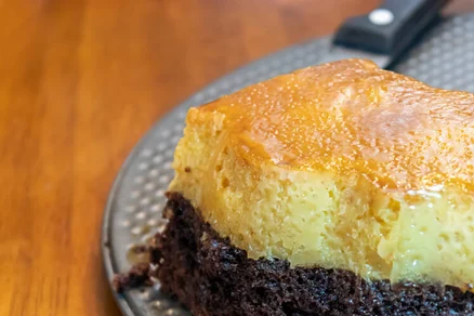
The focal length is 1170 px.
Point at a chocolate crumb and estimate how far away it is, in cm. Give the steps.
Position in the image: (133, 277)
Edges: (113, 286), (149, 271)
Apparent span = √((149 − 113)² + (286 − 271)²) = 39 px
True span ≈ 1.6 cm
Distance = focal length × true span / apparent span = 1170 × 1.6 / 39 = 48.0 cm
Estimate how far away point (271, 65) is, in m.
0.604
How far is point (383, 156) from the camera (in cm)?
40.8
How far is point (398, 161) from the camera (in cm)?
40.6
